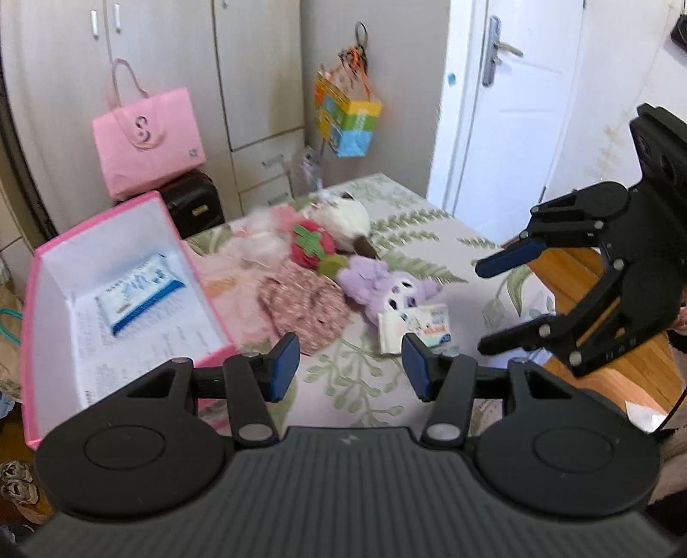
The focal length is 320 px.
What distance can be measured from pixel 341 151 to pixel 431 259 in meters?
0.622

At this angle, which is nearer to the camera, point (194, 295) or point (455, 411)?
point (455, 411)

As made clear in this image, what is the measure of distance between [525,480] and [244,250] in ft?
1.319

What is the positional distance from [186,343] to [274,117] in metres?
1.047

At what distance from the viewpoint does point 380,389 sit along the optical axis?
0.299 meters

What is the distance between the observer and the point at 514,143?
100.2cm

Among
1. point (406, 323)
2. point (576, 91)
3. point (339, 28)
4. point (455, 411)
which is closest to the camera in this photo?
point (455, 411)

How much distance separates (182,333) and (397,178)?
811 millimetres

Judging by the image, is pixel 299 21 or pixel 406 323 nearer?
pixel 406 323

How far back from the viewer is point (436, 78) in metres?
0.694

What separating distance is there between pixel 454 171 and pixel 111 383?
37.95 inches

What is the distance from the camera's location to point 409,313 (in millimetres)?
323

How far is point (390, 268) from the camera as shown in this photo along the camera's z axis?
42.7cm

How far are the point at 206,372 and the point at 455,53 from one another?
85.1cm

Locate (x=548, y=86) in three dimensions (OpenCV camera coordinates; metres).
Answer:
(0.784, -0.698, 0.923)

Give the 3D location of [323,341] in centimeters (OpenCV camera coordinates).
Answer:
(-2.5, 8.0, 32.8)

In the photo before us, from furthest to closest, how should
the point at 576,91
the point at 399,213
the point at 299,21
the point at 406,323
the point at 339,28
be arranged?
1. the point at 576,91
2. the point at 299,21
3. the point at 339,28
4. the point at 399,213
5. the point at 406,323

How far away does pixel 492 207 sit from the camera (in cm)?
116.7

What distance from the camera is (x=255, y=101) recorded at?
40.65 inches

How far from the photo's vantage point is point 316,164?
1272 millimetres

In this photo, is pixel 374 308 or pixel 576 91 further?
pixel 576 91

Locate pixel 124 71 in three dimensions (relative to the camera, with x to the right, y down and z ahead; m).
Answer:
(-0.659, -0.574, 0.640)

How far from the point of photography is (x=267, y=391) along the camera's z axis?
9.7 cm
